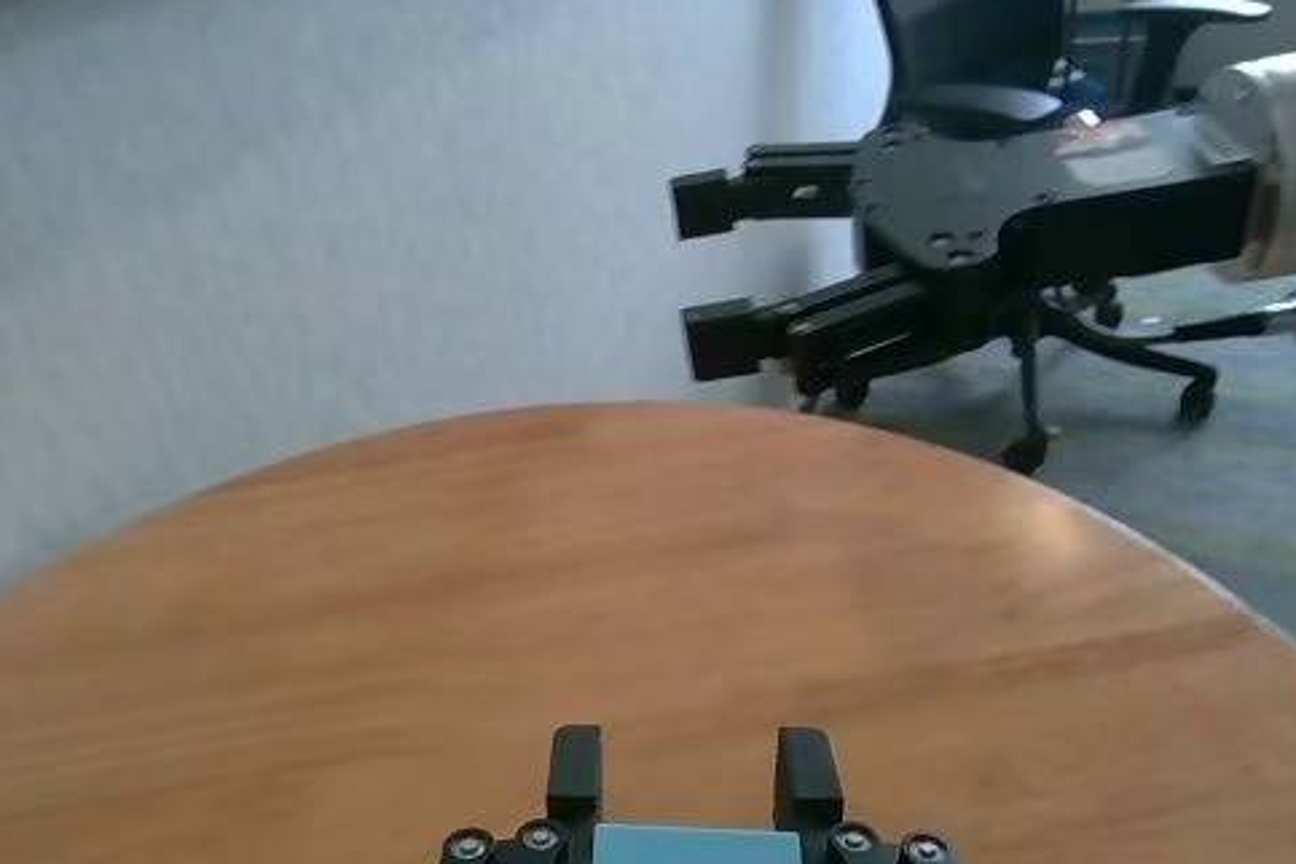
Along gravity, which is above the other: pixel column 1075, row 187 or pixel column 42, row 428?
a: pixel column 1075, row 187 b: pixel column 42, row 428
a
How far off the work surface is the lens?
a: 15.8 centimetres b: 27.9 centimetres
b
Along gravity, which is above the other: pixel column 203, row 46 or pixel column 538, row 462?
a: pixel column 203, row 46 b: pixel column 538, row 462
a
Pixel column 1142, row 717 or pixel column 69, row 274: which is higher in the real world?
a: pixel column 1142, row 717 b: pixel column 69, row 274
b
